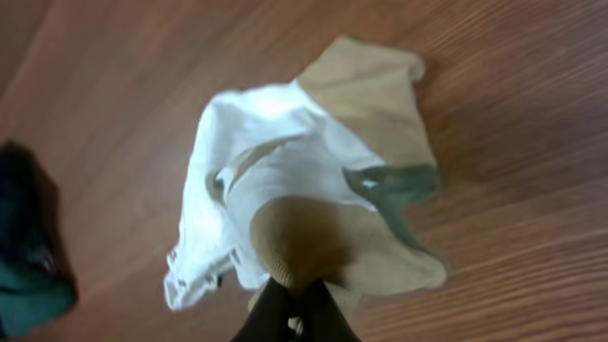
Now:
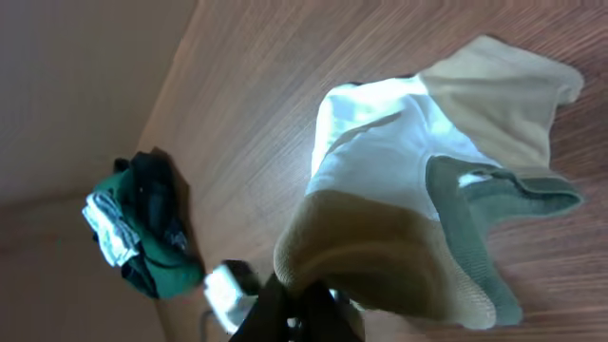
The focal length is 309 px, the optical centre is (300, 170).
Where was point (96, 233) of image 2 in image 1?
out of view
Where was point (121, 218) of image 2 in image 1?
out of view
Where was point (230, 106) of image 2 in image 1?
[113, 91]
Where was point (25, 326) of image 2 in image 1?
out of view
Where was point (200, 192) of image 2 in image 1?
[73, 194]
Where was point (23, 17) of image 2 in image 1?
out of view
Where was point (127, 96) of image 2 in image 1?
out of view
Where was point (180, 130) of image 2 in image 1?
[47, 120]
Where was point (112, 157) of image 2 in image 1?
out of view
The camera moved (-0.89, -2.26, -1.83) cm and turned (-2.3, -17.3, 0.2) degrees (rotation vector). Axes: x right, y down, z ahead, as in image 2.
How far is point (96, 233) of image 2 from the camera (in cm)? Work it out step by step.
Match in image 1: out of view, so can't triangulate
Estimated depth ≈ 61.7 cm
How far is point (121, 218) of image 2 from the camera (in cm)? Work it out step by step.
Match in image 1: out of view, so can't triangulate
Estimated depth ≈ 57.8 cm
